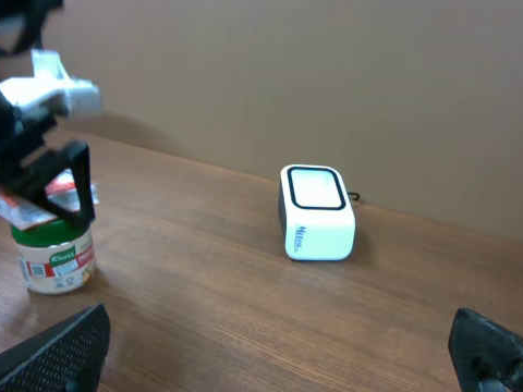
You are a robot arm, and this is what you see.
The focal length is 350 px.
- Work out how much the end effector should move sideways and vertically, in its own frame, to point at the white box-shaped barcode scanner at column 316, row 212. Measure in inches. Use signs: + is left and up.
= -1.7, -5.3
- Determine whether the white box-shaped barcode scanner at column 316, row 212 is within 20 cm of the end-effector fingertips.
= No.
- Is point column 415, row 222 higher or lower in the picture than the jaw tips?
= Higher.
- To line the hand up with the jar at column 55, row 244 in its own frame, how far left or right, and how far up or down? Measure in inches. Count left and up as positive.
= 8.4, -4.3
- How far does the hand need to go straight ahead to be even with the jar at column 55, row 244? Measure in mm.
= 208
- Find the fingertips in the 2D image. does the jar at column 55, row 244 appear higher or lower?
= Higher.
